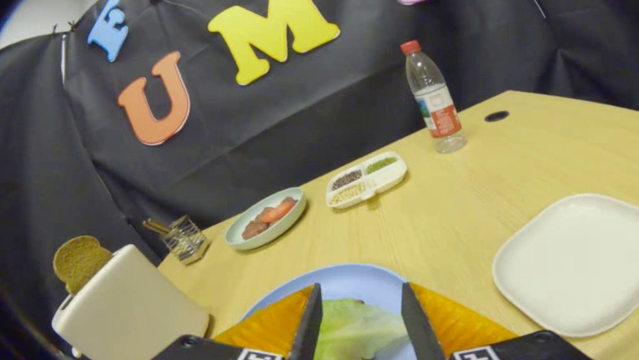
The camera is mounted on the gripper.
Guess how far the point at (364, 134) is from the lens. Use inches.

Roughly 32.3 inches.

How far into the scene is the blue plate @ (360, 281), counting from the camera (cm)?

24.9 centimetres.

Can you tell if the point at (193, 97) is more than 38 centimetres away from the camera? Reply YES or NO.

YES

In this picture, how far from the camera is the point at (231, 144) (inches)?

About 33.5 inches from the camera.

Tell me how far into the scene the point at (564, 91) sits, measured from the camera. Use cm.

It's roughly 62.0 centimetres from the lens.

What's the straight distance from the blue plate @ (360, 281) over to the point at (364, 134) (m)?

About 0.642 metres, straight-line.

